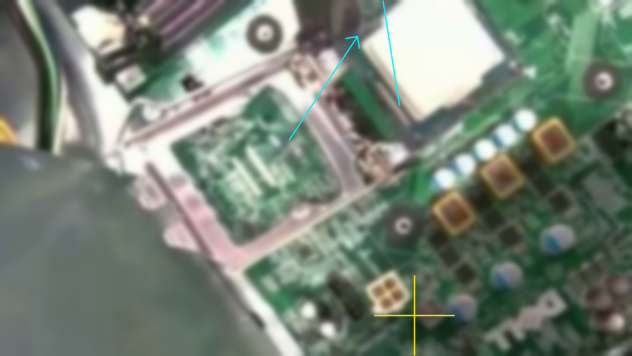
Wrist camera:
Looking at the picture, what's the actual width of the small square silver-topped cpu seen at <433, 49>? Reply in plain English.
Something like 33 mm.
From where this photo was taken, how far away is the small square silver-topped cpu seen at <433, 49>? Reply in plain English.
About 194 mm from the camera.
